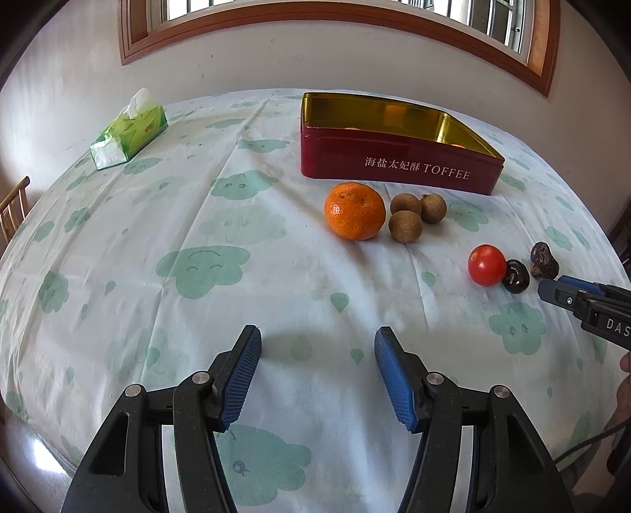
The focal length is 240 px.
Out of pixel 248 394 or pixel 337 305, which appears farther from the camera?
pixel 337 305

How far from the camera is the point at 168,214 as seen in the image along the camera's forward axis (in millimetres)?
186

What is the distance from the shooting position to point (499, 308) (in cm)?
13.9

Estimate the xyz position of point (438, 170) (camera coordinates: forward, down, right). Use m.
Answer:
(0.212, -0.099, 0.124)

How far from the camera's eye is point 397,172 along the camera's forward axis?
0.216 metres

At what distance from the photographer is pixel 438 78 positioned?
504mm

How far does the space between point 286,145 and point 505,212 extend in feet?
0.904

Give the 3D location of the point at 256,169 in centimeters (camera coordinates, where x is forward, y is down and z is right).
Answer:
(22.8, -9.9, -6.1)

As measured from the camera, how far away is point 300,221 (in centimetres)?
18.2

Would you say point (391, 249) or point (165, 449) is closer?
point (165, 449)

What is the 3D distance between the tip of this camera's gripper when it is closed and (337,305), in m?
0.019

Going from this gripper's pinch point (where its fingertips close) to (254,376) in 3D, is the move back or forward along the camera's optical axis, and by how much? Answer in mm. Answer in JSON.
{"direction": "back", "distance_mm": 19}

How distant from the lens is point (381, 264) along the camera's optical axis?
0.520 ft

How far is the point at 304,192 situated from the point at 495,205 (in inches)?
8.65

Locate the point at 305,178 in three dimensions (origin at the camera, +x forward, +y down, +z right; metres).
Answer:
(0.220, -0.084, -0.012)

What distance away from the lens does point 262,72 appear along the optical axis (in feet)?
1.755

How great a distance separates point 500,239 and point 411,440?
0.644 ft

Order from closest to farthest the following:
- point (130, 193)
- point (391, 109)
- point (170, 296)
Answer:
1. point (170, 296)
2. point (130, 193)
3. point (391, 109)

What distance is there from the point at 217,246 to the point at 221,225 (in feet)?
0.076

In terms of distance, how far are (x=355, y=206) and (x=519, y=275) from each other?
13.5 centimetres

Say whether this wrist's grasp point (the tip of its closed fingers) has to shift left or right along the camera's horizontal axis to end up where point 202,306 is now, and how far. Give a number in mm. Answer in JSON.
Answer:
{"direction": "left", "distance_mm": 69}

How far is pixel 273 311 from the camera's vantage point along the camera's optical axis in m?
0.135

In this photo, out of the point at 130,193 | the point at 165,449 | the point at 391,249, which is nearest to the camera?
the point at 165,449

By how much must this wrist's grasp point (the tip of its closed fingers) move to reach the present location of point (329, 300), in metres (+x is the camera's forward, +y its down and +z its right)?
(0.010, -0.015, 0.007)

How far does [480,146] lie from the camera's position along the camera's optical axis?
239mm

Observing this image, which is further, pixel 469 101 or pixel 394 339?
pixel 469 101

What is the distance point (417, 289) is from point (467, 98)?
80.4cm
